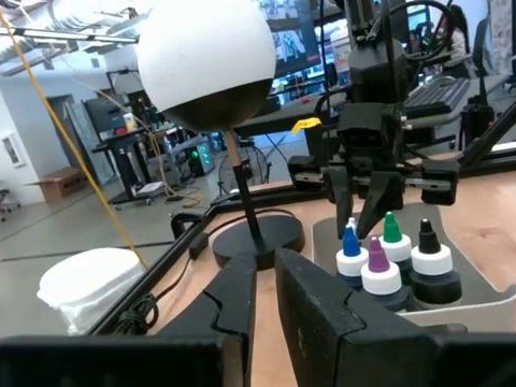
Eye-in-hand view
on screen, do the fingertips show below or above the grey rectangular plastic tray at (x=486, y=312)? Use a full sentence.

In the frame, the fingertips are above the grey rectangular plastic tray at (x=486, y=312).

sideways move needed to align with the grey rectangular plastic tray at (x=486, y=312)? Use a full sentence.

The horizontal offset in the image from the tool tip to the grey rectangular plastic tray at (x=486, y=312) is 6.4 in to the right.

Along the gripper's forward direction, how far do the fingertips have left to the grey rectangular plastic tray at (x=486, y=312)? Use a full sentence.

Along where the gripper points, the separation between its tips and the grey rectangular plastic tray at (x=486, y=312) is 3.8 in.

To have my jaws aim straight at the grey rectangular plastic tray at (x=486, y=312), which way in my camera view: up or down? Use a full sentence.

From the wrist cam's viewpoint, getting the tool on the grey rectangular plastic tray at (x=486, y=312) means going down.

